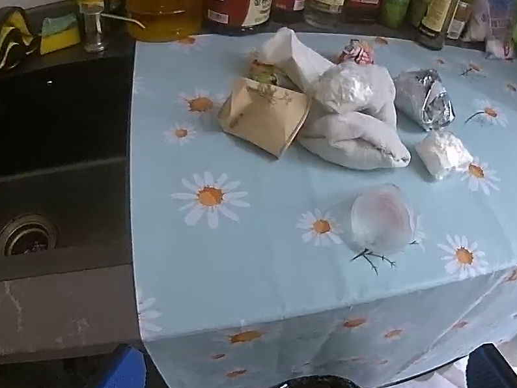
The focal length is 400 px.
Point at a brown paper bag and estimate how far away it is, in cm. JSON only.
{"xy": [264, 114], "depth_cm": 37.3}
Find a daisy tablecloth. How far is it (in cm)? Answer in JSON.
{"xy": [241, 258], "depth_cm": 32.6}
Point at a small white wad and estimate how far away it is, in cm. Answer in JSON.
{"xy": [444, 152], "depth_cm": 40.2}
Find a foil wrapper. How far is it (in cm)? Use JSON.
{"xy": [428, 99], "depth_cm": 43.5}
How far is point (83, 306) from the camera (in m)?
0.275
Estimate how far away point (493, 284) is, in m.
0.405
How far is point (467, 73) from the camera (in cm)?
59.7
